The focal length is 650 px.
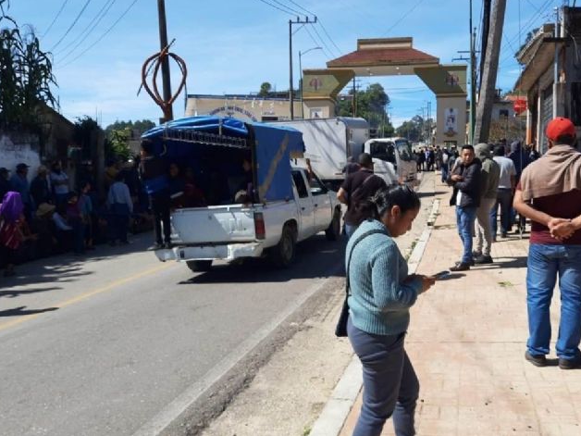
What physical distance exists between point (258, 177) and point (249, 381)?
5021 millimetres

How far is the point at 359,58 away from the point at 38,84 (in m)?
41.5

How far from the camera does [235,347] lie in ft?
21.9

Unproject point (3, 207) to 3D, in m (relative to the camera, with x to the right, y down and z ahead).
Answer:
(-4.99, -0.18, 11.54)

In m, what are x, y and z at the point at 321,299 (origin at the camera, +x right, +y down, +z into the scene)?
(0.42, 1.11, 8.78)

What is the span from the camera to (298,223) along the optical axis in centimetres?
1149

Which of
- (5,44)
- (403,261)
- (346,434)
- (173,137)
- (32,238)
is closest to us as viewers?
(403,261)

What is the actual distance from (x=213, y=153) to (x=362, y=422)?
31.7 ft

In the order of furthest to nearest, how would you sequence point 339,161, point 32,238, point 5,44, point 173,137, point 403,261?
point 339,161 > point 5,44 > point 32,238 > point 173,137 > point 403,261

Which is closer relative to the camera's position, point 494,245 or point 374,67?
point 494,245

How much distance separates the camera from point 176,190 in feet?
36.4

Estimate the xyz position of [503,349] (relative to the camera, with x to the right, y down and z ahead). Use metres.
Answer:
(1.90, 1.17, 5.66)

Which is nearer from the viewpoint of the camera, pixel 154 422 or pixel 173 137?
pixel 154 422

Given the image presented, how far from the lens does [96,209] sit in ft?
51.7

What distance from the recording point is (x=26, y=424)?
191 inches

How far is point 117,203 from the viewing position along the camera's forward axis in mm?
15146

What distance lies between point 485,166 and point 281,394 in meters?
5.74

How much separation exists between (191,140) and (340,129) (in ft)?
39.7

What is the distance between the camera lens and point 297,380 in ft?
18.5

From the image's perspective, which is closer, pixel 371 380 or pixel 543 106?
pixel 371 380

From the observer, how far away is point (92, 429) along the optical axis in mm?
4735

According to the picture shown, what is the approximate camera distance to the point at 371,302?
3.21m

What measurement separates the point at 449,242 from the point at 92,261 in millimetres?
7143
